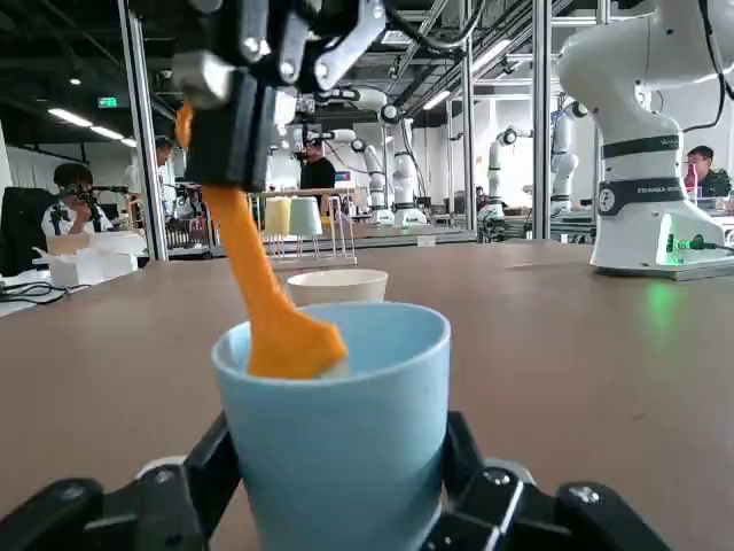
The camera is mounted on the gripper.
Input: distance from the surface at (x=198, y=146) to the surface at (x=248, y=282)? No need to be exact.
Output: 46mm
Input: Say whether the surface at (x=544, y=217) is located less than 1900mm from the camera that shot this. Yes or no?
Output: yes
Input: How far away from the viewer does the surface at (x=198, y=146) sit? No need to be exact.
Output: 138mm
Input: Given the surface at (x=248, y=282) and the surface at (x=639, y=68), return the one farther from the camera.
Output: the surface at (x=639, y=68)
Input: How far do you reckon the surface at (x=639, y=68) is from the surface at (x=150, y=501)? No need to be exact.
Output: 806mm
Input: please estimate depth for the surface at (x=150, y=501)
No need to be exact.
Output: 94mm
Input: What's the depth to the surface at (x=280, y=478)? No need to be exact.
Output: 109mm
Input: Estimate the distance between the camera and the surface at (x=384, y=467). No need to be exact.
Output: 109mm
